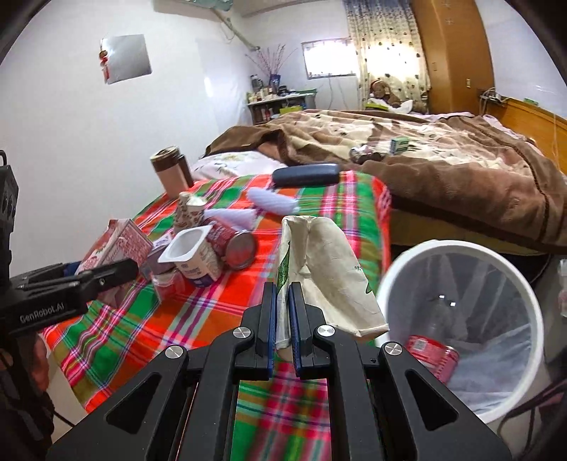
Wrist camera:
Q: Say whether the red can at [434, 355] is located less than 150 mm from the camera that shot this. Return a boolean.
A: False
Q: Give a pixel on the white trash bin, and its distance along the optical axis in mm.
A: [461, 255], 222 mm
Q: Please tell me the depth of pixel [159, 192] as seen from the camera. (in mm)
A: 1354 mm.
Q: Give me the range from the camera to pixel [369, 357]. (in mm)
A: 65 mm.
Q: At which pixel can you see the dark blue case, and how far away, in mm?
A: [307, 175], 433 mm
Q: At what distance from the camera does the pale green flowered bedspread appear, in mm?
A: No pale green flowered bedspread visible.
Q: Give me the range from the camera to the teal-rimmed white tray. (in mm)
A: No teal-rimmed white tray visible.
